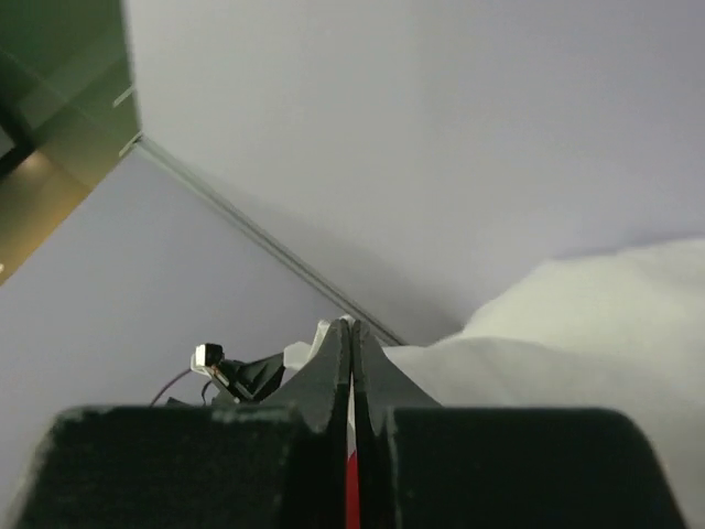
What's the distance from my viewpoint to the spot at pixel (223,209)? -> 1.000 m
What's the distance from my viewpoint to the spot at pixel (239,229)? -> 1.022 m
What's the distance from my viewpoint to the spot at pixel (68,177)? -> 2.902 m
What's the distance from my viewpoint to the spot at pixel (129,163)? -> 0.947 m
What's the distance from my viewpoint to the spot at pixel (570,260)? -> 0.483 m
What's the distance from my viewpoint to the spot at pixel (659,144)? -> 0.327 m
